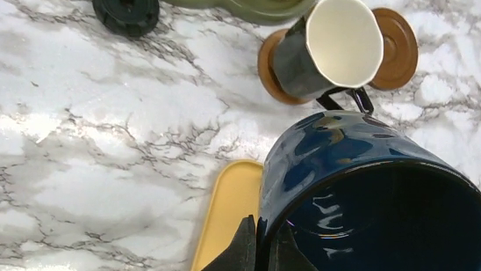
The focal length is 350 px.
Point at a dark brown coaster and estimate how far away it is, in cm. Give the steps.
Position in the image: (398, 65)
Opposite edges: (392, 89), (396, 12)
Span in pixels = sqrt((396 - 392)^2 + (89 - 12)^2) = 77 px
True span ≈ 10.5 cm
Distance = focal length * true span / span in pixels = 350 * 10.5 / 77 = 47.7 cm
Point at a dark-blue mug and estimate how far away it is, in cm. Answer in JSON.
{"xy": [381, 215], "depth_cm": 19.3}
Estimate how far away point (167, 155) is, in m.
0.363
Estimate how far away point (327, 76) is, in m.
0.304
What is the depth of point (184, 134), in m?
0.370
